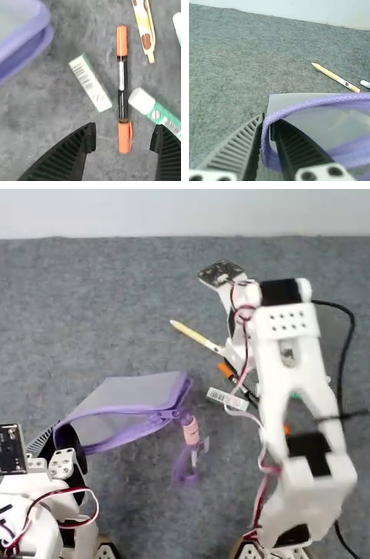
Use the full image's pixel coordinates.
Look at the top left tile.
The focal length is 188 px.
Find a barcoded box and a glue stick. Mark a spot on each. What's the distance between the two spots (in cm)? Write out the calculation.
Barcoded box: at (90, 83), depth ~ 19.6 cm
Glue stick: at (159, 115), depth ~ 20.8 cm
Difference across the image ~ 8.2 cm
Depth difference = 20.8 - 19.6 = 1.2 cm
Total distance = sqrt(difference across the image**2 + depth difference**2) = sqrt(8.2**2 + 1.2**2) = 8.3 cm
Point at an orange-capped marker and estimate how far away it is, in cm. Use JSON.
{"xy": [120, 81], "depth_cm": 20.8}
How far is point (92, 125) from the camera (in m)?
0.12
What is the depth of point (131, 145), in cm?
23.9
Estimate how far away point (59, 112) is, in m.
0.22
